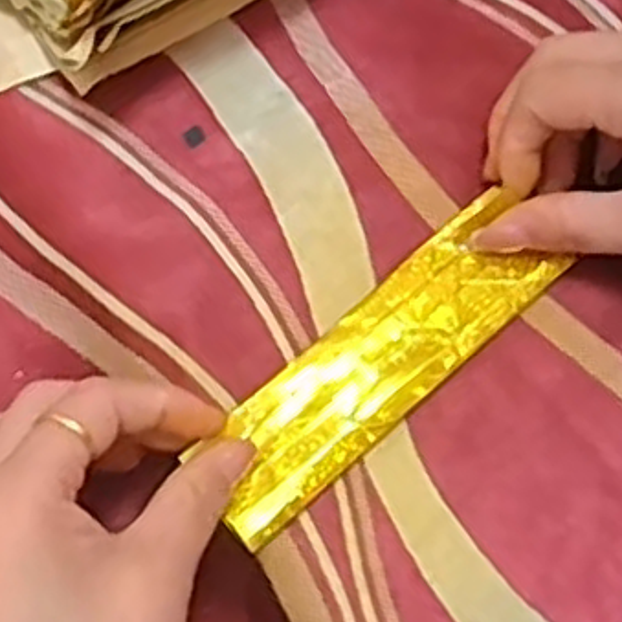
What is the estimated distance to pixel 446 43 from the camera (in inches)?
14.57

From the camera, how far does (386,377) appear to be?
324 mm

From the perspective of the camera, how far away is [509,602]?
1.008ft

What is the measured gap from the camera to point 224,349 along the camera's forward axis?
1.098ft

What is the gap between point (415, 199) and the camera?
1.149 feet

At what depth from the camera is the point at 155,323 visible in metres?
0.338

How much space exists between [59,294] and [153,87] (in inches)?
2.98

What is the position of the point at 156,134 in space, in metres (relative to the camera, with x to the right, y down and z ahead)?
(-0.051, -0.058, 0.357)

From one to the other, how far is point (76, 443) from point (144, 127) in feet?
0.404

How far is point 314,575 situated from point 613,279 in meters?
0.128

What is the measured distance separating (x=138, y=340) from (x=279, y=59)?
0.353 ft

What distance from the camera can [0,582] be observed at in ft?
0.839

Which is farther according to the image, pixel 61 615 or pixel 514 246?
pixel 514 246

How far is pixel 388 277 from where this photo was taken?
33.9 centimetres

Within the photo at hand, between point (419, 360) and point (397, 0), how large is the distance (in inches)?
5.27

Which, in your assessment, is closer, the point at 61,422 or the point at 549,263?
the point at 61,422

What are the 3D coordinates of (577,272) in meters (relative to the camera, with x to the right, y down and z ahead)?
(0.083, -0.012, 0.336)

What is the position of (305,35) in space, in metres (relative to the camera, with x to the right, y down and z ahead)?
(-0.002, -0.095, 0.369)

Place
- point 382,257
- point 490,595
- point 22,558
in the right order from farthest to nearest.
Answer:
point 382,257, point 490,595, point 22,558

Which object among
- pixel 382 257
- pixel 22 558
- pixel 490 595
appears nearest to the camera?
pixel 22 558

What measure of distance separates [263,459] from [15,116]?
0.145 m

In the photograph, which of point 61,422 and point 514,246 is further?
point 514,246

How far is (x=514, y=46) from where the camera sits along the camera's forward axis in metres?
0.366
